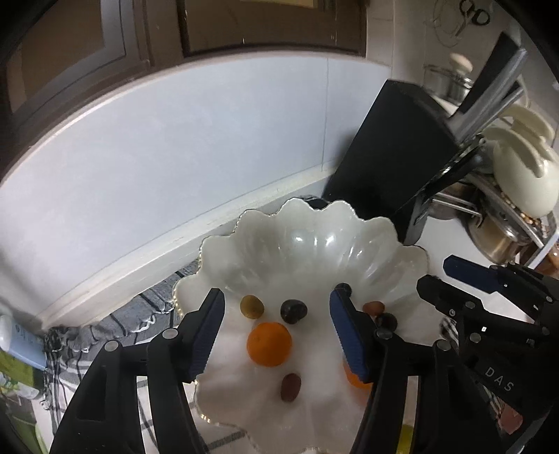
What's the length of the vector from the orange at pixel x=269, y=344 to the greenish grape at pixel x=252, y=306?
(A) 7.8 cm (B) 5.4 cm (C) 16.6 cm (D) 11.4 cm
(B)

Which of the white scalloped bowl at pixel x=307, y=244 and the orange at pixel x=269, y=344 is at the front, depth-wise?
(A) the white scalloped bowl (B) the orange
(B)

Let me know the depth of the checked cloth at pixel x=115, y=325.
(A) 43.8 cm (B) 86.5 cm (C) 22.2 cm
(C)

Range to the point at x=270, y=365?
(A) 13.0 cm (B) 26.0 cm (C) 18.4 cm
(C)

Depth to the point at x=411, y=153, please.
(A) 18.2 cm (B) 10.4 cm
(A)

